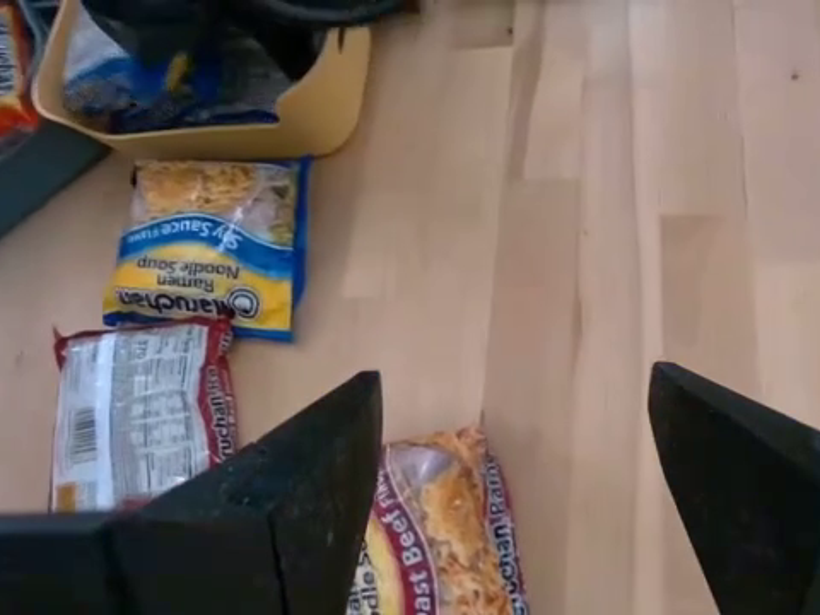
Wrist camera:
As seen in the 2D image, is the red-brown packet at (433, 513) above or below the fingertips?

Below

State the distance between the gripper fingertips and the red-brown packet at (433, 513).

Approximately 17.3 cm

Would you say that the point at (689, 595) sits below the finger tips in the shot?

Yes

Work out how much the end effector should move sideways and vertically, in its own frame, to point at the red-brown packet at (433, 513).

Left by 2.2 cm and down by 12.7 cm

